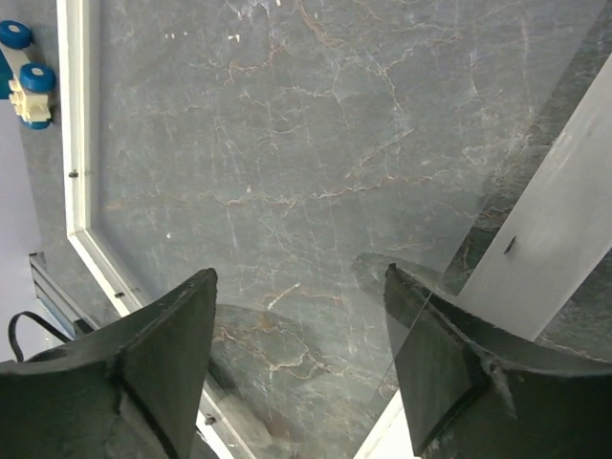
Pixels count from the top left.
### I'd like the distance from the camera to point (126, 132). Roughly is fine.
Looks like 306 millimetres.

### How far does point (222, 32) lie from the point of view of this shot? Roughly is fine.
206 millimetres.

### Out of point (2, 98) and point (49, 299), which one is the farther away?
Point (49, 299), it's more distant.

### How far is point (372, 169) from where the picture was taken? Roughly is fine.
162 millimetres.

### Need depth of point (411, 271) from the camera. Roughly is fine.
It's 160 millimetres away.

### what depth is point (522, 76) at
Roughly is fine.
119 millimetres.

